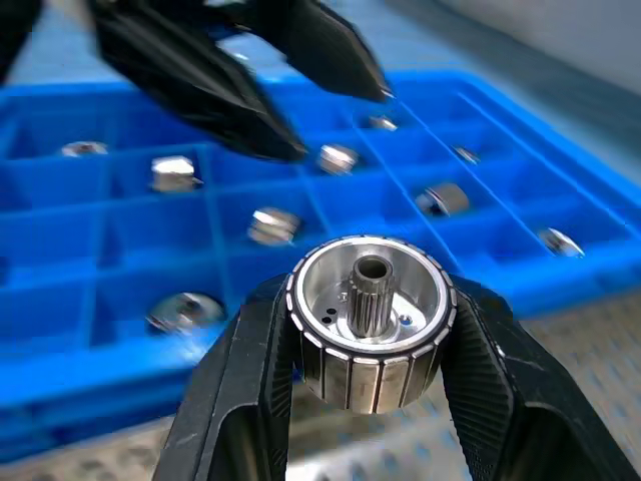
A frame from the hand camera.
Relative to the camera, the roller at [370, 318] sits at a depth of 7.9 cm.
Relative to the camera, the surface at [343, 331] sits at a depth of 8.3 cm.
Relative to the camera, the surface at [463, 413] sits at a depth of 7.5 cm.
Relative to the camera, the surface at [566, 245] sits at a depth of 21.5 cm.
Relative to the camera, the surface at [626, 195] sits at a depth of 21.3 cm.
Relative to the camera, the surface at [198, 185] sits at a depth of 23.7 cm.
